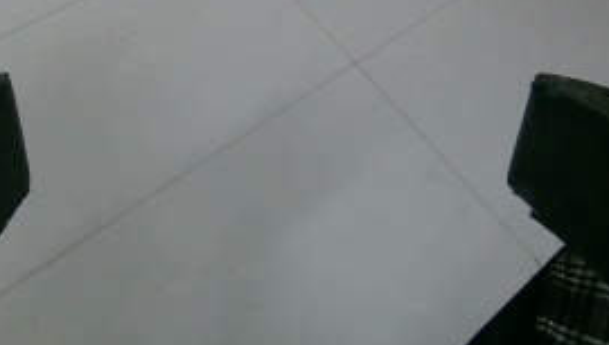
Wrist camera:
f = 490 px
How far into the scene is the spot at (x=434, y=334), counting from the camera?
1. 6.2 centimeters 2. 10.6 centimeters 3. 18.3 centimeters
3. 18.3 centimeters
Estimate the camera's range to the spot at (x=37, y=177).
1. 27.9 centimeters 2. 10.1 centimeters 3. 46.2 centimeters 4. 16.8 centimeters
4. 16.8 centimeters
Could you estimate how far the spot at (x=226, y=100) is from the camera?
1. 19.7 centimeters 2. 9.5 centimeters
1. 19.7 centimeters
